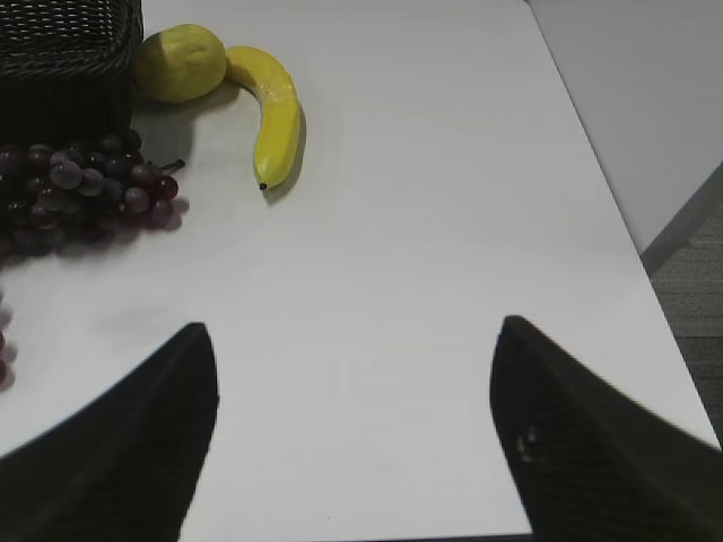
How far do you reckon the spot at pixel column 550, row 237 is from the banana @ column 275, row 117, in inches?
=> 9.7 inches.
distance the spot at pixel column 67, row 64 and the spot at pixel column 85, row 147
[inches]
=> 2.3 inches.
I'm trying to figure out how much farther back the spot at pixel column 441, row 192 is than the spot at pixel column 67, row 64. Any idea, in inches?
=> 3.4 inches.
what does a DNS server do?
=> It translates domain names into IP addresses.
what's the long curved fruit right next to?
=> a rounded yellow fruit
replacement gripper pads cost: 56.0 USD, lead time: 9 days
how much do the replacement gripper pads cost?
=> The replacement gripper pads cost 56.0 USD.
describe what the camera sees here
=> A white tabletop with some fruit and a dark basket gathered at the upper left, and two black gripper fingers coming in from the bottom.
